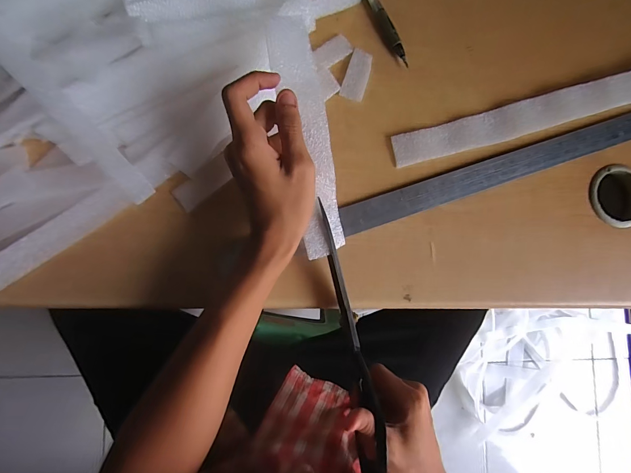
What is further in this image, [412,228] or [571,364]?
[571,364]

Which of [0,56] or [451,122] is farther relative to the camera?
[451,122]

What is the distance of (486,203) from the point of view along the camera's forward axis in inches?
13.27

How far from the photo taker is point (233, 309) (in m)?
0.256

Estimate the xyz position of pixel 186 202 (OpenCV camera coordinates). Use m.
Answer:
(-0.125, -0.033, 0.315)

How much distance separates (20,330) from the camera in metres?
1.052

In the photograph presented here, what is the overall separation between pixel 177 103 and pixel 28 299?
0.220 meters

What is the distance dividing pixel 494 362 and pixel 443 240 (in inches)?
37.72

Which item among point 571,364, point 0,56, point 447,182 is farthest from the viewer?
point 571,364

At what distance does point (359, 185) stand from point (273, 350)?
31.4 cm

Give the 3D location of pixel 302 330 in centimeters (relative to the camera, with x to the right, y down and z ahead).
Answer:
(-2.2, 15.8, 54.5)

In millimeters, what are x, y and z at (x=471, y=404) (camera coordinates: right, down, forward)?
(494, 531, 1029)

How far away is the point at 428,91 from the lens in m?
0.346

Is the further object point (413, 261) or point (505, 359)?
point (505, 359)

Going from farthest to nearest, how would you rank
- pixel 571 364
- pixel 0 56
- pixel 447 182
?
1. pixel 571 364
2. pixel 447 182
3. pixel 0 56

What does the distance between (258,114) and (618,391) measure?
1.492 metres

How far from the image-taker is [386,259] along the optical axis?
326 millimetres

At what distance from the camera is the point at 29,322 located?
1070 mm

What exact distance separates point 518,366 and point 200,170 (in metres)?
1.193

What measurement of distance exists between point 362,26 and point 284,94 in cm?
16.8

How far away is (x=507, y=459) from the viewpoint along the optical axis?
1.060 m

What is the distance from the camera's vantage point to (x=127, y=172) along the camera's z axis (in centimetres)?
25.8

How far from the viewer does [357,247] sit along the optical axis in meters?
0.324
